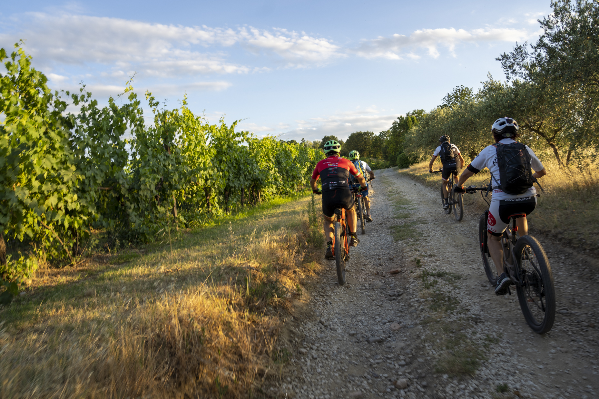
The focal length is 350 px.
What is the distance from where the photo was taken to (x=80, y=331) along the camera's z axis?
3.21m

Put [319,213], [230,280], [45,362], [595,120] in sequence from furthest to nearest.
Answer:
[319,213], [595,120], [230,280], [45,362]

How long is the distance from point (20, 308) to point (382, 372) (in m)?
4.22

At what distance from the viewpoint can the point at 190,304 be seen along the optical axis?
3.42m

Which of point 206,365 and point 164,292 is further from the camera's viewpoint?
point 164,292

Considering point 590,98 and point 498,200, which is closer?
point 498,200

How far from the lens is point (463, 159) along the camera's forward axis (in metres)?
8.69

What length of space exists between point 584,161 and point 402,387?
343 inches

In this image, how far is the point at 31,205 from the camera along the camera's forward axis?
16.1ft

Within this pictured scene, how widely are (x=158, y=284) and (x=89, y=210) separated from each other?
2290 millimetres

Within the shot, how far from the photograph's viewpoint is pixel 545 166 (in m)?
11.5

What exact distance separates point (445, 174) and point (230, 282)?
7.37 metres

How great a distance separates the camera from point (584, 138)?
26.7 ft

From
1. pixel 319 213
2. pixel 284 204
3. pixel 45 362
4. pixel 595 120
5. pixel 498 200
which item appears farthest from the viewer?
pixel 284 204

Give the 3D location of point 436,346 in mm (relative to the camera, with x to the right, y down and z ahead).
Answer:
(1339, 1437, 3334)

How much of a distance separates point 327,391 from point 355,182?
6.70 metres

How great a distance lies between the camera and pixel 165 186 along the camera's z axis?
849cm

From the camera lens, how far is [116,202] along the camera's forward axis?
722cm

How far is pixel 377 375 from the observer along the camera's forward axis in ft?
10.3

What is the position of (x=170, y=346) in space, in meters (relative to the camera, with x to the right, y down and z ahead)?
(-1.08, 1.23, 2.91)

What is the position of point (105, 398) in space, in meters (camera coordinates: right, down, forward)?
(-1.24, 1.27, 2.23)

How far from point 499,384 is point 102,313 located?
3.78 meters

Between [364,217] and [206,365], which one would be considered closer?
[206,365]
